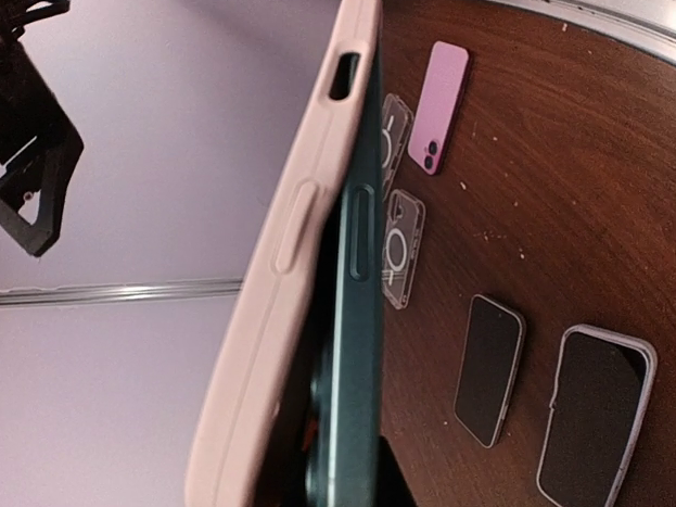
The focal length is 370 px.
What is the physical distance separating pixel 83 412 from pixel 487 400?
2.520ft

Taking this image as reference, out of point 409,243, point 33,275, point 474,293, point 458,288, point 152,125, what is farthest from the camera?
point 33,275

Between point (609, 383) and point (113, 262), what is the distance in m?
0.96

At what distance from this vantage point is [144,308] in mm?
837

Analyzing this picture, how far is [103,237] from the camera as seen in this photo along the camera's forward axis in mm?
738

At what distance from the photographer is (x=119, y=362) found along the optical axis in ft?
2.33

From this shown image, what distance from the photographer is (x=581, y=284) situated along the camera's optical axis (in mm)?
221

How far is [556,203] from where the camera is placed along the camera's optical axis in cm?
24.0

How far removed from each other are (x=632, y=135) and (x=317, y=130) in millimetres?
220

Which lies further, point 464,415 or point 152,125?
point 152,125

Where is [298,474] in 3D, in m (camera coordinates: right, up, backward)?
(-0.008, -0.045, -0.065)

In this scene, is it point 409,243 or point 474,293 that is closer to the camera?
point 474,293

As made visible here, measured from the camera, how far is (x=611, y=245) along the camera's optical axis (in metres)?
0.20

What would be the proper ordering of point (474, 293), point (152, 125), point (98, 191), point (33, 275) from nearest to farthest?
point (474, 293) → point (152, 125) → point (98, 191) → point (33, 275)

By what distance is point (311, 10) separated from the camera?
0.55m

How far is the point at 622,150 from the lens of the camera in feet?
0.59

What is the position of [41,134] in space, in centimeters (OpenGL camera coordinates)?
(-15.9, 6.5, -14.5)

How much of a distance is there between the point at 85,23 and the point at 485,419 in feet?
2.66

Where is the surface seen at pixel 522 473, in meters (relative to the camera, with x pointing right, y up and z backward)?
(0.169, -0.201, -0.263)

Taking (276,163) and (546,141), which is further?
(276,163)

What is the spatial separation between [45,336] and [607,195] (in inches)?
42.41

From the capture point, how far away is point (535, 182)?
0.845 feet

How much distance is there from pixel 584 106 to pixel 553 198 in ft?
0.24
